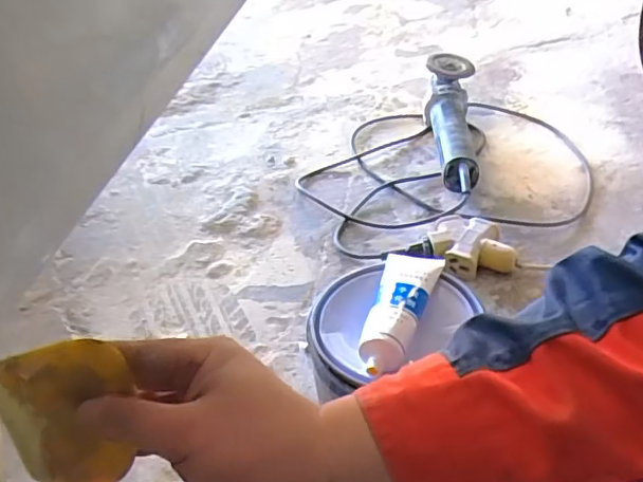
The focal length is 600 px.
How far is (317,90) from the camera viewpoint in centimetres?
130.3

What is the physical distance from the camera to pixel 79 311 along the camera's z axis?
2.682 ft

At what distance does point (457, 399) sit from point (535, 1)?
158.8 centimetres

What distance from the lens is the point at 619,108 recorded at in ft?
3.591

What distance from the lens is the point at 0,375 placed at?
0.949 ft

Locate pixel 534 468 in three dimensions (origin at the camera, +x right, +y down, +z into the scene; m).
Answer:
(0.105, 0.112, 0.293)

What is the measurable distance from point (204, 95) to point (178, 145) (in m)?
0.220

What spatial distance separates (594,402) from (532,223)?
0.596 metres

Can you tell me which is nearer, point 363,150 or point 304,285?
point 304,285

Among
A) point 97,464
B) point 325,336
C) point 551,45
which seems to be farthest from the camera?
point 551,45

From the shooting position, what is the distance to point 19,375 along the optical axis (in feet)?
0.958

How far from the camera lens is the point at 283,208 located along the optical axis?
95.5 cm

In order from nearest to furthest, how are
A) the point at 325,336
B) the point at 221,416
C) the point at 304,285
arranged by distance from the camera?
the point at 221,416 → the point at 325,336 → the point at 304,285

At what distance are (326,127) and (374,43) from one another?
455 mm

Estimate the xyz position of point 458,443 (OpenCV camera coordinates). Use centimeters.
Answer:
(6.7, 9.9, 29.3)

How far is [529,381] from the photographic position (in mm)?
297

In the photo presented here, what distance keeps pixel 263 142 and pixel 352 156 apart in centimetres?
18.6

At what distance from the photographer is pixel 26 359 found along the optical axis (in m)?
0.290

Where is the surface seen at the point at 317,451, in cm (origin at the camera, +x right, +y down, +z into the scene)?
(-0.2, 10.1, 28.5)

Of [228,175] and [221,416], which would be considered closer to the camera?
[221,416]

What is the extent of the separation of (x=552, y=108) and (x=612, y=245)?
0.410 metres

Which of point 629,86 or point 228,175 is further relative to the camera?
point 629,86

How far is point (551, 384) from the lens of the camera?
292mm
